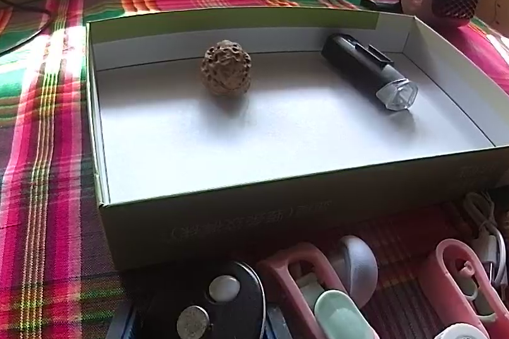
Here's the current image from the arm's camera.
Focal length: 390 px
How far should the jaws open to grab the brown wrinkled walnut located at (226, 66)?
Something like 1.1 in.
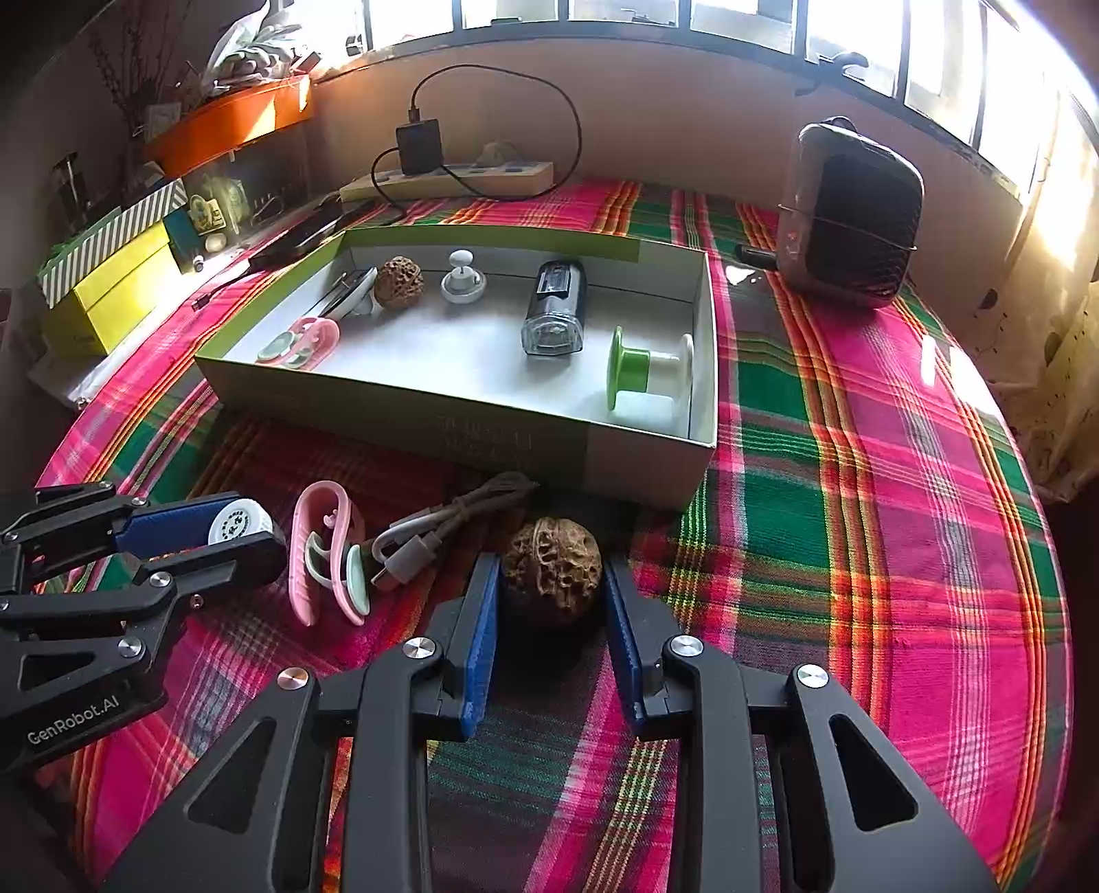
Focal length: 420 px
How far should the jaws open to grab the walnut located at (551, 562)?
Something like 1.0 in.
